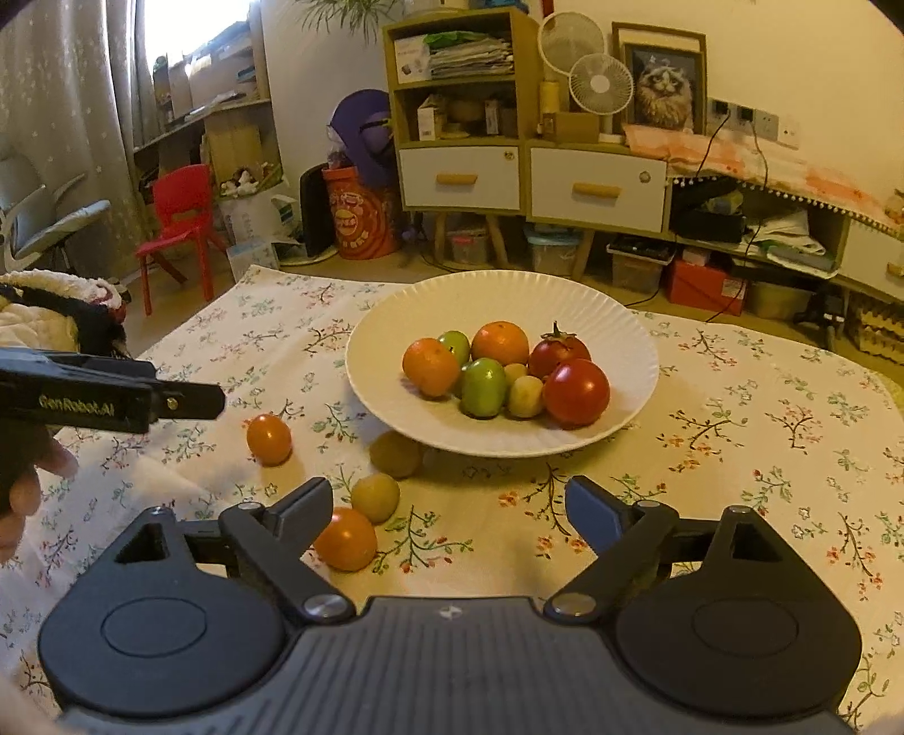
In terms of distance to the camera, which is greater: the red tomato located at (576, 389) or the big white ribbed plate located at (463, 302)? big white ribbed plate
Please identify which of the small tan-yellow round fruit located at (374, 496) and the orange located at (428, 363) is nearest the camera. small tan-yellow round fruit
In the real world, how wide is the red tomato located at (576, 389)? (Unit: centimetres) 4
To grasp the orange located at (428, 363), what opening width is needed? (Unit: centimetres) 4
Give an estimate of the distance between the red tomato located at (576, 389) and the small tan-yellow round fruit located at (374, 496). (Unit: centimetres) 12
